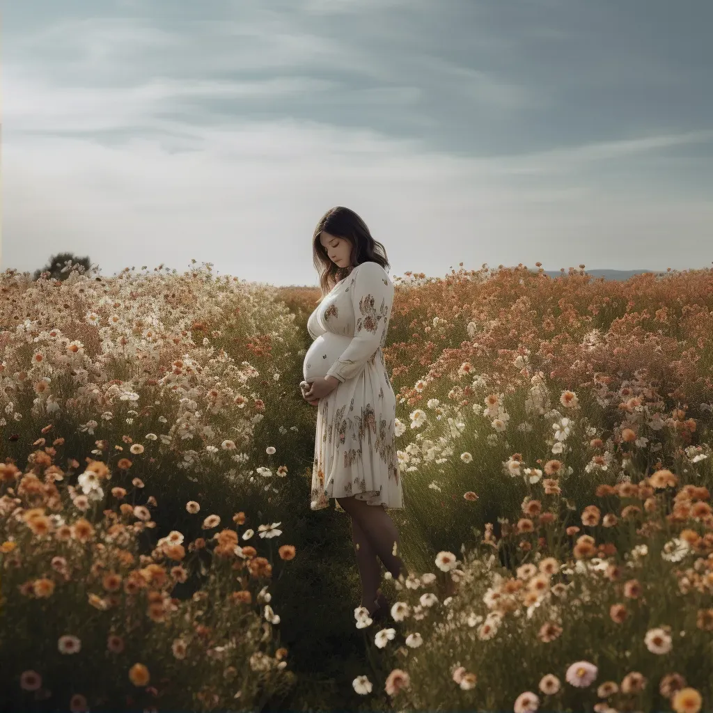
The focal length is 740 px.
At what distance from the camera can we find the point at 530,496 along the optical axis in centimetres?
346

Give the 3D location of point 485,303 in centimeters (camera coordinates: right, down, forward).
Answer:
(184, -76, 1058)

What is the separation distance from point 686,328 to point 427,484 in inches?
183

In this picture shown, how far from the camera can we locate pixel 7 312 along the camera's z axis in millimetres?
7926

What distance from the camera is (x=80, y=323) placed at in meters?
7.23

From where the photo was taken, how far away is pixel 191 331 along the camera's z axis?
952 centimetres

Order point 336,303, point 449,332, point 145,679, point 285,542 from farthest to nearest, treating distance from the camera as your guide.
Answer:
point 449,332 > point 285,542 > point 336,303 > point 145,679

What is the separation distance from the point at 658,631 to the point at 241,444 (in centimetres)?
439

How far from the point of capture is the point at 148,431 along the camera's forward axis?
5.34m

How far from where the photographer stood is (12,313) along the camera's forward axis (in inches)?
307

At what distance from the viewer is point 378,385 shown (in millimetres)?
4234

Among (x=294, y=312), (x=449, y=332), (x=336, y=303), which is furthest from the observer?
(x=294, y=312)

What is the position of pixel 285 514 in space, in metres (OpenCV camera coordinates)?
(-0.53, 1.18, 5.56)

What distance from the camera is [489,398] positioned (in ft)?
17.0

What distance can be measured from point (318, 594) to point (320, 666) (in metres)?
0.94

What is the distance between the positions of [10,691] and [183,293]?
8.94m

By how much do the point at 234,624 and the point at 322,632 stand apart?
151cm

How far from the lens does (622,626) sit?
2500mm

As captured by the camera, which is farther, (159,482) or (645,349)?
(645,349)

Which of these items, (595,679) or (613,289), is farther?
(613,289)

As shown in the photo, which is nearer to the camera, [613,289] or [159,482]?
[159,482]

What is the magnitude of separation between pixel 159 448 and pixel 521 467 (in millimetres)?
2474

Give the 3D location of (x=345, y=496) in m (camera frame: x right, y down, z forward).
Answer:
(-0.06, 0.78, 4.14)
